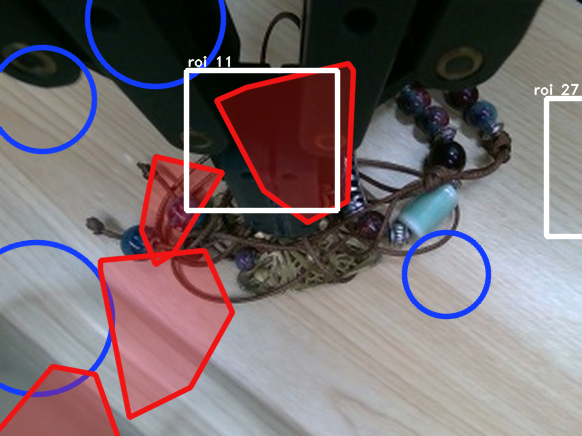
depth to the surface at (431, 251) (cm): 11
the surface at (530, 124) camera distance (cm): 11
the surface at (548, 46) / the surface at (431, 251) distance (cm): 7
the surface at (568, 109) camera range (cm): 11
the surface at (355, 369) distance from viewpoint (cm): 11
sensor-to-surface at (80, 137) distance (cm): 12
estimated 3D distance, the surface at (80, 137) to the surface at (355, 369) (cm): 10
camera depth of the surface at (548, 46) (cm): 11
